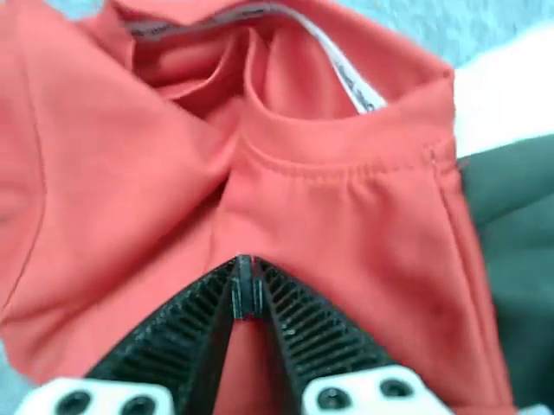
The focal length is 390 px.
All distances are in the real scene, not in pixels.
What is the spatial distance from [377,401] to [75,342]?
11.5 centimetres

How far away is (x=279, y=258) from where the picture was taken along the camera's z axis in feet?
0.441

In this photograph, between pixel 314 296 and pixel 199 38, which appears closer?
pixel 314 296

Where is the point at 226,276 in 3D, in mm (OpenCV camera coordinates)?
(-12, 22, 119)

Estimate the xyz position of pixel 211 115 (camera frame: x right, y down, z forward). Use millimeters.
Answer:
(-21, -34, 151)

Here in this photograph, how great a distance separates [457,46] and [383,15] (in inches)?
1.24

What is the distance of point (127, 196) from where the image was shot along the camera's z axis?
5.34 inches

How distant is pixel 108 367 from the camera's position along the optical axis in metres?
0.082

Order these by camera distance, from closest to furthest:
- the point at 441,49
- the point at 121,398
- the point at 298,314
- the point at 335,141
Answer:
the point at 121,398 < the point at 298,314 < the point at 335,141 < the point at 441,49

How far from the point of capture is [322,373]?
81 mm

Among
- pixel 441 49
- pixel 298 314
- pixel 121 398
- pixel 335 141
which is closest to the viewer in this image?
pixel 121 398

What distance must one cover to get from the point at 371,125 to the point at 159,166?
0.073 m

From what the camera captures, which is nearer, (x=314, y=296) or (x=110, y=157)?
(x=314, y=296)

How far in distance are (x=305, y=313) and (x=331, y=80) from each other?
8.3cm

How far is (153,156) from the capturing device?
13.6cm

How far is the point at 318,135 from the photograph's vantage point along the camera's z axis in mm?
131

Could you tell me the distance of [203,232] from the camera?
14.7cm

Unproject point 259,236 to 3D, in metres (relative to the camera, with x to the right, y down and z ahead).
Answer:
(-0.002, 0.012, 0.138)

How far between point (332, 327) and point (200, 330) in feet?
0.105

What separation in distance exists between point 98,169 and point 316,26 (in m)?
0.090

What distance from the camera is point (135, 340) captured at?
0.090 meters

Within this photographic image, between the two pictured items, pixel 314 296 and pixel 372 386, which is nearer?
pixel 372 386

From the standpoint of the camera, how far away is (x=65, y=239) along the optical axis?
135 millimetres
